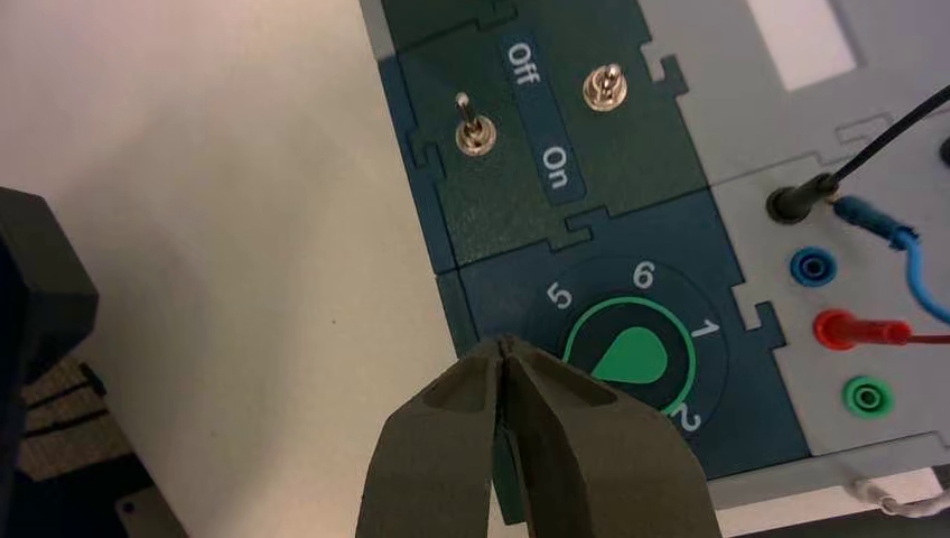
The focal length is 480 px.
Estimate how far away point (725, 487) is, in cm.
16.2
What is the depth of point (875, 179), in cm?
16.3
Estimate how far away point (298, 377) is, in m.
0.292
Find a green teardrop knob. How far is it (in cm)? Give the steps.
Location: (631, 356)
Edges: (611, 345), (659, 377)
Apparent size = √((659 - 611)² + (377 - 345)²) = 58 px
Actual size ≈ 1.8 cm
Distance from the camera = focal length · actual size / apparent size = 480 · 1.8 / 58 = 14.9 cm
